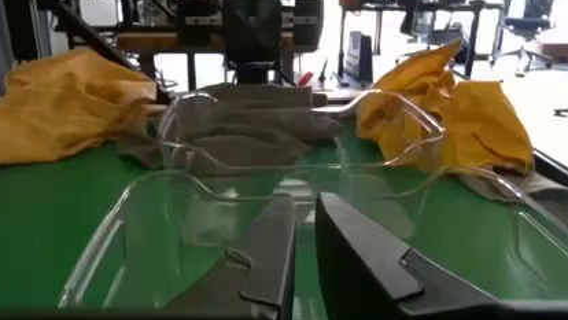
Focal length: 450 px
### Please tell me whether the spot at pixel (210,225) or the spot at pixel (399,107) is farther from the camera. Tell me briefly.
The spot at pixel (399,107) is the farther one.

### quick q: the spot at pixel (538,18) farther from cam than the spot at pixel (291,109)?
Yes

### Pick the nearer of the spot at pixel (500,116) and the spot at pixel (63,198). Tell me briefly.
The spot at pixel (63,198) sits closer.

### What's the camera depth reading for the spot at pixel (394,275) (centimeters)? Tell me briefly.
I'd estimate 6.8 cm.

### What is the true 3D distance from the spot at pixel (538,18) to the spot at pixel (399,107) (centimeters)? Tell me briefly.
It's about 409.6 cm.

